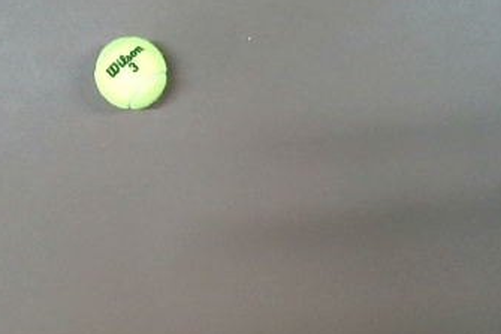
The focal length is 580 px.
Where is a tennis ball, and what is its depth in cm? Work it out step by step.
Position in the image: (132, 65)
Edges: (94, 72), (166, 72)
Span in the image = 166 − 94 = 72 px
Real span ≈ 6.7 cm
Depth = focal length × real span ÷ span in the image = 580 × 6.7 ÷ 72 = 54.0 cm
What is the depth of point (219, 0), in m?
0.580
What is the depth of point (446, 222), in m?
0.620
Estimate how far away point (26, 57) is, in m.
0.595
